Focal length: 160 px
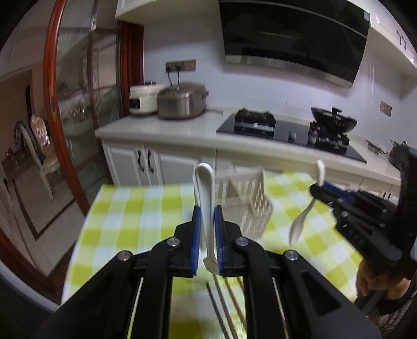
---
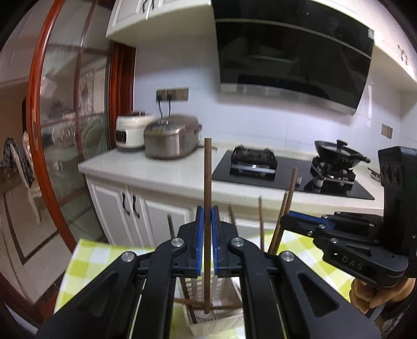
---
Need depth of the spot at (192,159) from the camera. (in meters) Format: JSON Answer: {"answer_m": 0.824}
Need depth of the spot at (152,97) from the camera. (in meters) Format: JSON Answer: {"answer_m": 1.071}
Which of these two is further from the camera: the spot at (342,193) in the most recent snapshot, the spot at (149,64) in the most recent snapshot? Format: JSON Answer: {"answer": "spot at (149,64) in the most recent snapshot"}
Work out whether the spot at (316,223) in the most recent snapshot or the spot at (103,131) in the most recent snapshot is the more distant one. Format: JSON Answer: {"answer": "spot at (103,131) in the most recent snapshot"}
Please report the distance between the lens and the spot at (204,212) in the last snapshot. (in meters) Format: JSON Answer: {"answer_m": 0.117}
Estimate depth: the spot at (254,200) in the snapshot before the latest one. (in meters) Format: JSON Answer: {"answer_m": 0.342}
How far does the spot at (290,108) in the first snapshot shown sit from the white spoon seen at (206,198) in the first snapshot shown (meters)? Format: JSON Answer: {"answer_m": 1.126}
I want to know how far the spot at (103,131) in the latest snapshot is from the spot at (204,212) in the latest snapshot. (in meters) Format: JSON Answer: {"answer_m": 1.308}
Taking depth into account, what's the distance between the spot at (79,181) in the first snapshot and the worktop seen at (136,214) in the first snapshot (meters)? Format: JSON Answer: {"answer_m": 0.873}
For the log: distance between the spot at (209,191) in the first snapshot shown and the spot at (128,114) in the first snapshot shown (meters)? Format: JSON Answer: {"answer_m": 1.354}
